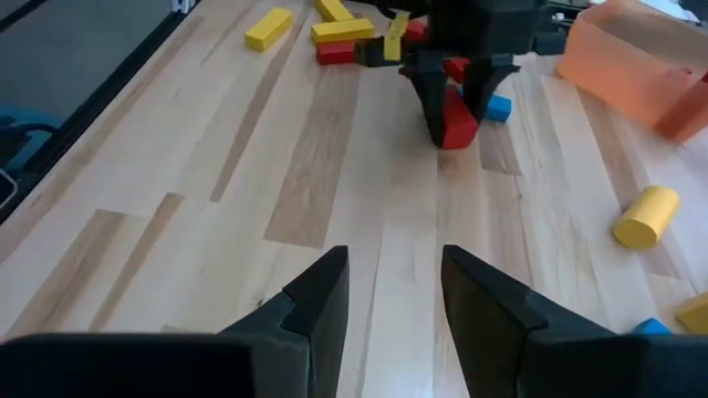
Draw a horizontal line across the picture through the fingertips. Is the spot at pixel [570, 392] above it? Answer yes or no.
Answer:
No.
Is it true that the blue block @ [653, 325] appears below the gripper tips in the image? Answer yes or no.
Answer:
Yes.
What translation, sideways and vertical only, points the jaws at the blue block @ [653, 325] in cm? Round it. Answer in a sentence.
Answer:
Move 20 centimetres to the right and 11 centimetres down.
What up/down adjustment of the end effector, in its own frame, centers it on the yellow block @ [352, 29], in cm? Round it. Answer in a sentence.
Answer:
The gripper's vertical error to the yellow block @ [352, 29], expressed in its own frame, is 10 centimetres up.
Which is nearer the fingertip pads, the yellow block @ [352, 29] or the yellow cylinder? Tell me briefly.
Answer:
Should be the yellow cylinder.
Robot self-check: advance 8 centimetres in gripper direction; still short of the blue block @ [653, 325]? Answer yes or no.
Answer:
Yes
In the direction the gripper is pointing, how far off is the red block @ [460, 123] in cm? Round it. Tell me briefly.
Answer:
24 centimetres forward.
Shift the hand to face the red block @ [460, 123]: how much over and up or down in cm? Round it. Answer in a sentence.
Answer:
It needs 8 centimetres to the right and 1 centimetre up.
